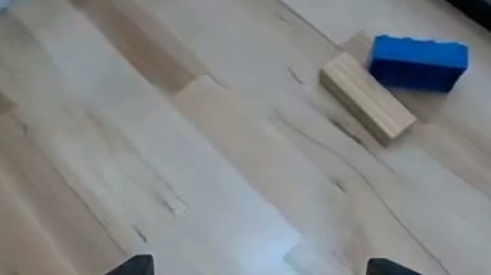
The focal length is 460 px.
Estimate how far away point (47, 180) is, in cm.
34.1
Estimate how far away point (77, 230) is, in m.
0.33
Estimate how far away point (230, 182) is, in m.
0.33
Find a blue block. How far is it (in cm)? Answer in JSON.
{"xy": [415, 64], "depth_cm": 32.2}
